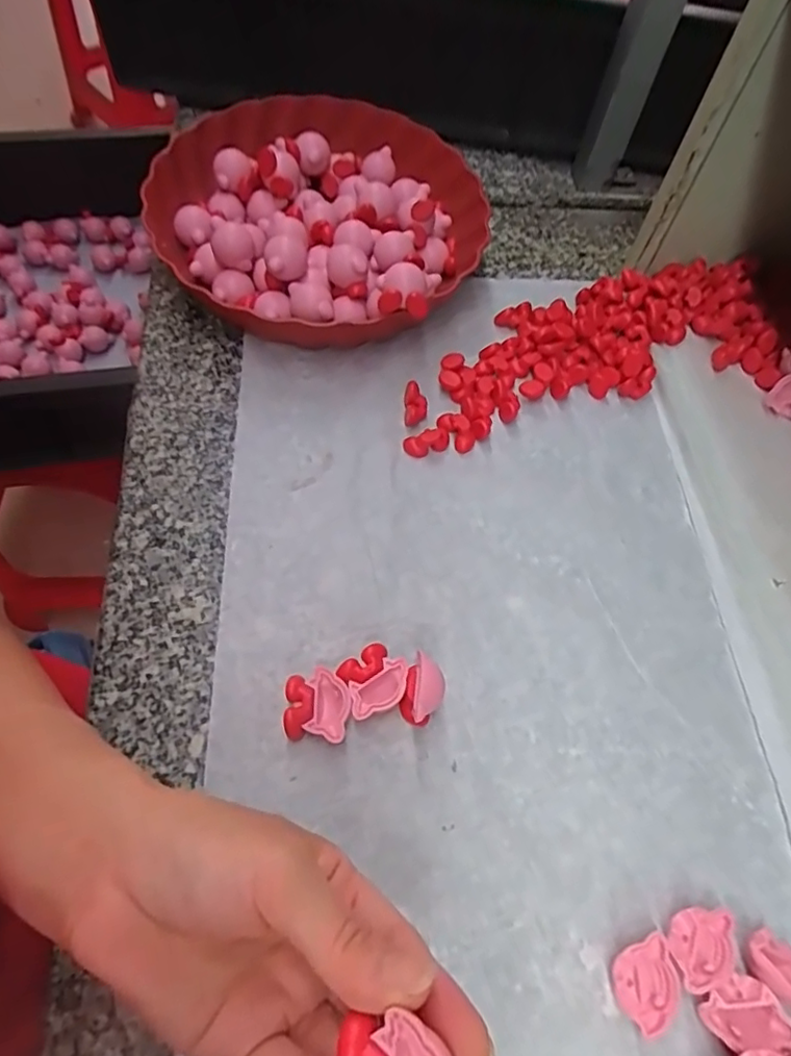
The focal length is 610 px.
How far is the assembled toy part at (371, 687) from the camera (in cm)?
32.3
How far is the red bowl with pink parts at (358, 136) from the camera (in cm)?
45.9
